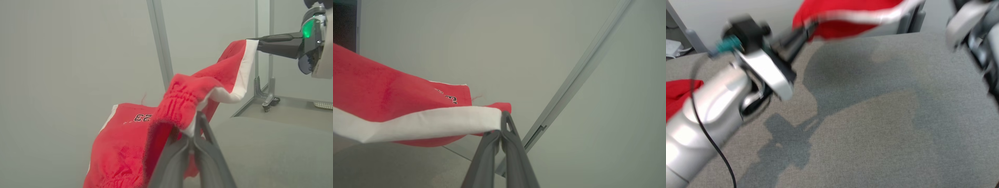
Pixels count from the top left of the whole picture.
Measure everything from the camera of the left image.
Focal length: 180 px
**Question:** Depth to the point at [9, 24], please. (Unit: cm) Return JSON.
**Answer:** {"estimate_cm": 44.5}

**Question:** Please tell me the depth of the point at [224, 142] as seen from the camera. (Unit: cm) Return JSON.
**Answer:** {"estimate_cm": 53.0}

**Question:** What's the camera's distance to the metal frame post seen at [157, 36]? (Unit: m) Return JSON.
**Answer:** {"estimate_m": 0.723}

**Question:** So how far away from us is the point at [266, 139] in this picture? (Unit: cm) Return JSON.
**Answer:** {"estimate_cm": 49.2}

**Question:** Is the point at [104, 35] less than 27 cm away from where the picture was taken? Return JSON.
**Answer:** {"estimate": false}

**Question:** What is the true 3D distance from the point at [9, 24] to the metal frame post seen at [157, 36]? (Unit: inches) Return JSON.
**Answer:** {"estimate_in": 16.7}

